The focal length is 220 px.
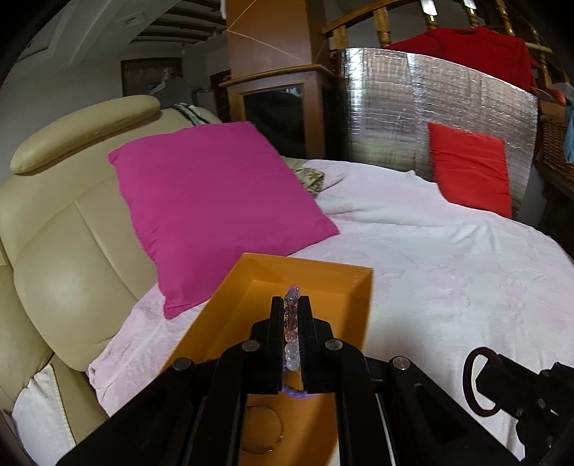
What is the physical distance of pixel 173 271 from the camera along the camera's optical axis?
0.988 ft

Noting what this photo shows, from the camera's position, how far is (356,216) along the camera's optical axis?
538 mm

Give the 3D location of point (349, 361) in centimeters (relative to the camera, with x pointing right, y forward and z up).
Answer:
(2.1, 6.6, -4.0)

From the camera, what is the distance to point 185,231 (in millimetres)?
312

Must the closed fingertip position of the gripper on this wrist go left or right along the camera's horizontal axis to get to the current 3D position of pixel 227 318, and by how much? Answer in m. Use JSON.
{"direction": "left", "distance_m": 0.086}

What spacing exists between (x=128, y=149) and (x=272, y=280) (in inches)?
14.95

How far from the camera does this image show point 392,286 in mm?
326

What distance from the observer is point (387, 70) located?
2.044 ft

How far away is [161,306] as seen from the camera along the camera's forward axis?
0.329m

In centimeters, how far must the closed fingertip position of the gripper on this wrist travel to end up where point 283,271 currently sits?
19.8

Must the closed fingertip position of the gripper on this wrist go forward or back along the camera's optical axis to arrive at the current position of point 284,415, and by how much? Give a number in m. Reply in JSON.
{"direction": "forward", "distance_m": 0.056}

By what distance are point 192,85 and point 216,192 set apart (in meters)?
4.334

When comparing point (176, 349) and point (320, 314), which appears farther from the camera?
point (320, 314)

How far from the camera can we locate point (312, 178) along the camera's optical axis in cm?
51.1

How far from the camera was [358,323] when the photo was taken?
0.803 ft

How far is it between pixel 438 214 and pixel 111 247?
0.759m

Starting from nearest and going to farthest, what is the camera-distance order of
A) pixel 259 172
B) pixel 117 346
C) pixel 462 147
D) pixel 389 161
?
pixel 117 346 → pixel 259 172 → pixel 462 147 → pixel 389 161

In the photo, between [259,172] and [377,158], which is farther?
[377,158]

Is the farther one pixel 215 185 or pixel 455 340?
pixel 215 185

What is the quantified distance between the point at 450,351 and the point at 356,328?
0.485 ft

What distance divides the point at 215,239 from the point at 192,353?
174 mm

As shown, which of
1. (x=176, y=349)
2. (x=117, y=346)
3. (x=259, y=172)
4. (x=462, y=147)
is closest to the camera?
(x=176, y=349)

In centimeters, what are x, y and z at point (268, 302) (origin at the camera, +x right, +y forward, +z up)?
(-2.7, 32.5, -8.5)

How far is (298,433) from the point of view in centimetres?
16.9

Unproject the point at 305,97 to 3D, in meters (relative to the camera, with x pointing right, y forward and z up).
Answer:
(0.069, 0.677, 0.546)

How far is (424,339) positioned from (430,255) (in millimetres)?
204

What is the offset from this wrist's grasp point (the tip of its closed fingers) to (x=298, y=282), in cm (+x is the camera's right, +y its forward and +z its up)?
(1.8, 19.9, -2.1)
